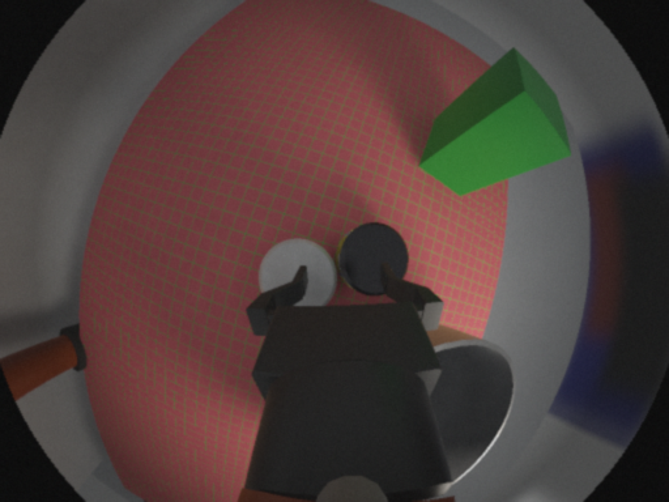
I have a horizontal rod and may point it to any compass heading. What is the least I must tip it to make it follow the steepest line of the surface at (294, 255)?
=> 0°
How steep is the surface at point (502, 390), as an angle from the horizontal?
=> 89°
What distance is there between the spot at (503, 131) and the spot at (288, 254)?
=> 263 millimeters
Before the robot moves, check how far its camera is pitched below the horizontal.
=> 80°
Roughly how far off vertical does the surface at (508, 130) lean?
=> 0°
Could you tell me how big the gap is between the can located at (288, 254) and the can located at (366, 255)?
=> 5 millimeters
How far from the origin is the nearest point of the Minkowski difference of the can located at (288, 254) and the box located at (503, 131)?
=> 190 millimeters
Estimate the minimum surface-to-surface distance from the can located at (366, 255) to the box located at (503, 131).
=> 118 millimeters
